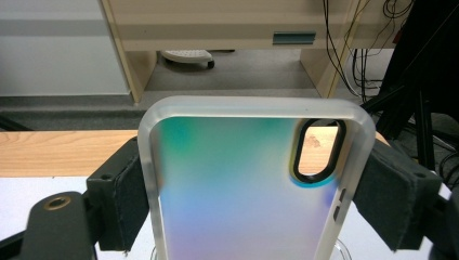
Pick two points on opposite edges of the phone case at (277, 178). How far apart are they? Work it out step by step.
Physical span ≈ 7.0 cm
Edge pixels: (144, 178), (358, 178)
Span in pixels = 358 - 144 = 214 px
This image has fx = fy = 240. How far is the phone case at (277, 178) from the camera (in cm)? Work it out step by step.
Depth = focal length · physical span / span in pixels = 240 · 7.0 / 214 = 7.9 cm
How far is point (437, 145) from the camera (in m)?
1.202
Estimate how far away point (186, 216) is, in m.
0.083
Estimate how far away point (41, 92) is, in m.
1.365
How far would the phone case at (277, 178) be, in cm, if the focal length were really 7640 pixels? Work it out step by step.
Depth = focal length · physical span / span in pixels = 7640 · 7.0 / 214 = 249.9 cm
